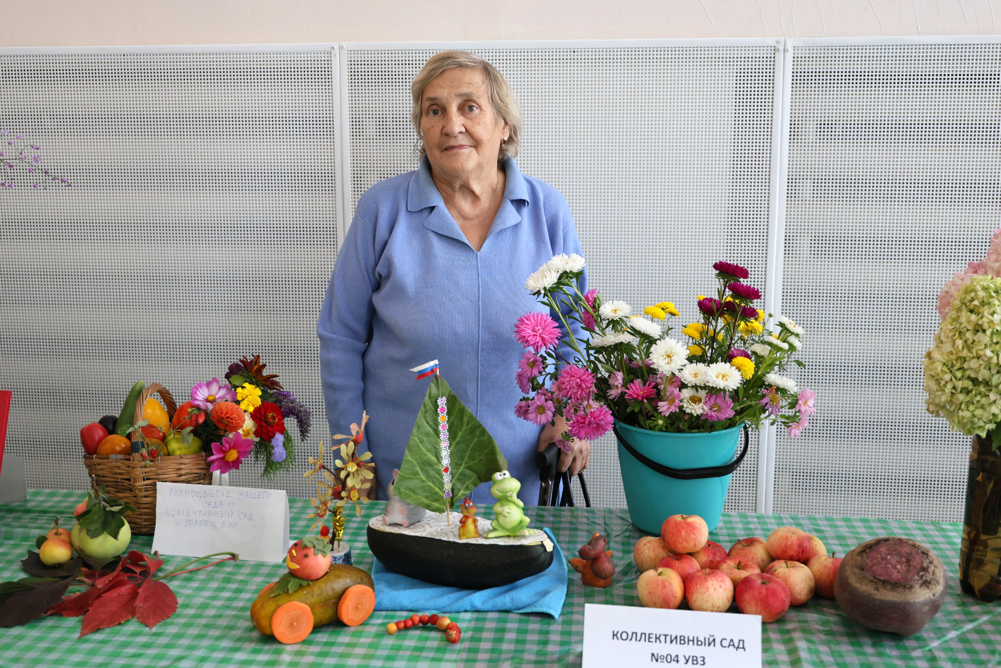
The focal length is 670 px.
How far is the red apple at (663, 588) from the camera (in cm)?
92.2
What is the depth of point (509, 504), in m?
1.023
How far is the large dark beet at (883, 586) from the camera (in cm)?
88.3
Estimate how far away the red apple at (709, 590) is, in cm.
91.0
